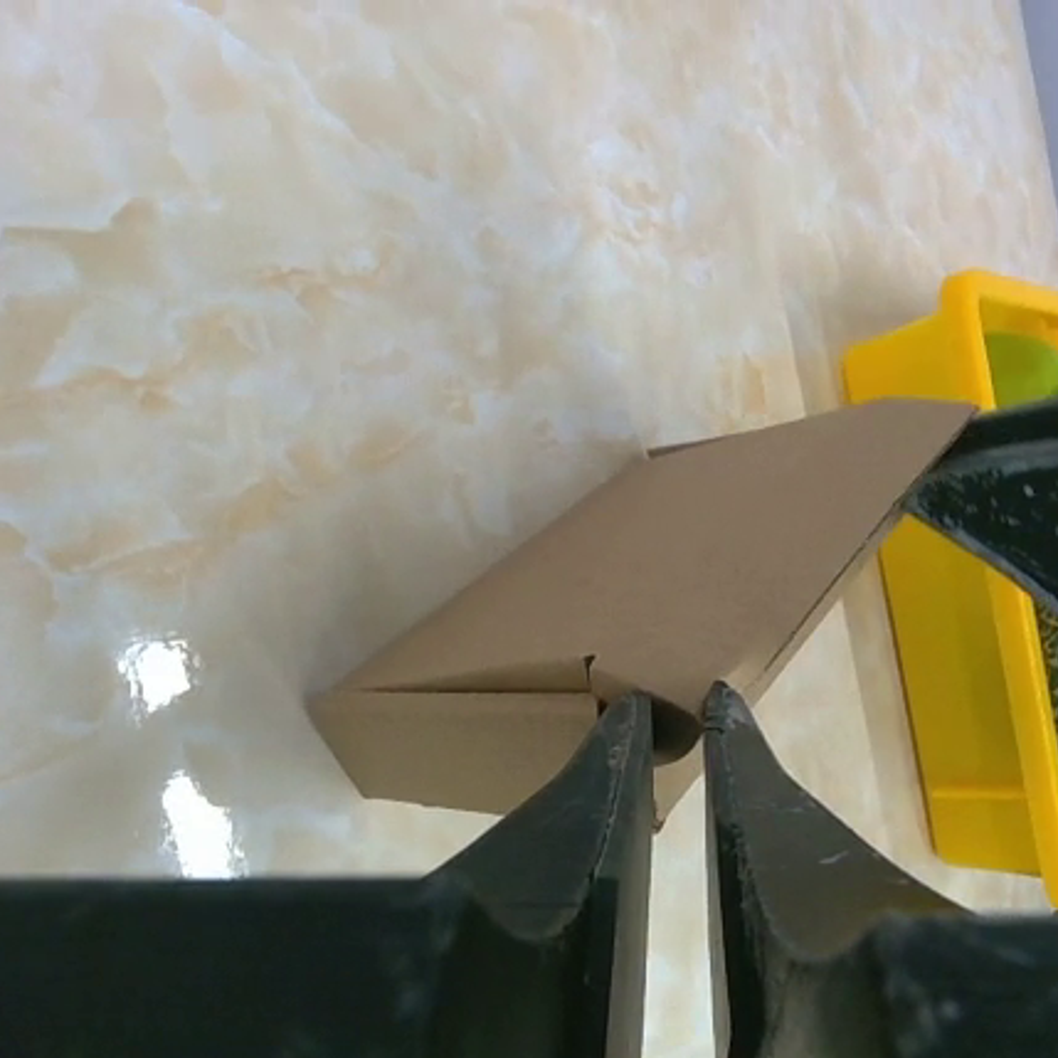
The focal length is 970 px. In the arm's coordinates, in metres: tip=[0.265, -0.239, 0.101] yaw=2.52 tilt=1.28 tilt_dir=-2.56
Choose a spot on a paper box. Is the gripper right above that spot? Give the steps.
Paper box: pixel (691, 573)
Spot straight below the gripper: (497, 734)
Gap right in the picture: about 0.022 m
Gap up in the picture: about 0.029 m
Picture right, in the arm's axes = (cos(yaw), sin(yaw)) = (cos(2.52), sin(2.52)) = (-0.813, 0.582)
Picture up, in the arm's axes = (-sin(yaw), cos(yaw)) = (-0.582, -0.813)
Move = gap right * picture right + gap up * picture up = 0.022 * (-0.813, 0.582) + 0.029 * (-0.582, -0.813) = (-0.035, -0.011) m
Target = tip + move = (0.265, -0.239) + (-0.035, -0.011) = (0.230, -0.250) m
Distance to move = sqrt((-0.035)^2 + (-0.011)^2) = 0.037 m
Lined up (within 0.02 m)? 0.037 >= 0.02, so no
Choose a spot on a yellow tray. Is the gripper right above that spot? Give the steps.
Yellow tray: pixel (965, 630)
Spot straight below the gripper: (497, 734)
Gap right in the picture: about 0.251 m
Gap up in the picture: about 0.060 m
Picture right, in the arm's axes = (cos(yaw), sin(yaw)) = (cos(2.52), sin(2.52)) = (-0.813, 0.582)
Picture up, in the arm's axes = (-sin(yaw), cos(yaw)) = (-0.582, -0.813)
Move = gap right * picture right + gap up * picture up = 0.251 * (-0.813, 0.582) + 0.060 * (-0.582, -0.813) = (-0.239, 0.097) m
Target = tip + move = (0.265, -0.239) + (-0.239, 0.097) = (0.026, -0.142) m
Distance to move = sqrt((-0.239)^2 + 0.097^2) = 0.258 m
Lined up (within 0.02 m)? 0.258 >= 0.02, so no
